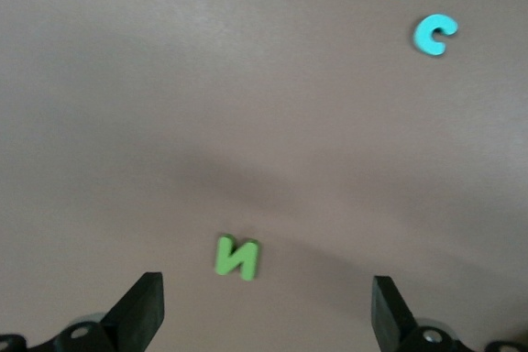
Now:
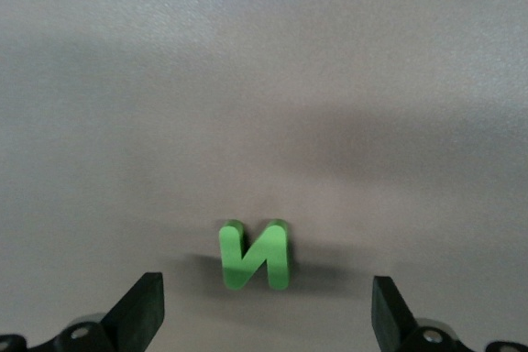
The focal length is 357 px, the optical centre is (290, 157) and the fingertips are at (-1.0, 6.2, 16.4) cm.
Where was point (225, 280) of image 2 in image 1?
[216, 268]
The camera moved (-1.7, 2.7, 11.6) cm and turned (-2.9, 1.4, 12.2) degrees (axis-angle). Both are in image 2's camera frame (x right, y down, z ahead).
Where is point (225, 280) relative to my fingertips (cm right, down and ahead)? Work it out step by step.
Same point in image 1: (216, 268)
Lens distortion: small
Corrected for the turn = (216, 268) rotated by (2.9, -1.4, -12.2) degrees = (231, 263)
Disparity in y = 263 - 280 = -17 px
Pixels from centre = 263 - 157 = 106 px
Depth = (focal length · move down - pixels from centre · move ahead) / disparity = (357 · 2.7 - 106 · 11.6) / (-17) = (963.9 - 1229.6) / (-17) = -265.7 / (-17) = 15.6 cm
Right of the camera = (x - centre x) · depth / focal length = (225 - 290) · 15.6 / 357 = -2.8 cm
Down from the camera = (y - centre y) · depth / focal length = (280 - 157) · 15.6 / 357 = 5.4 cm
Offset = (right, down, depth) - fingertips = (-2.8, 5.4, 15.6) - (-1.0, 6.2, 16.4) = (-1.8, -0.8, -0.8) cm
Between the fingers? yes
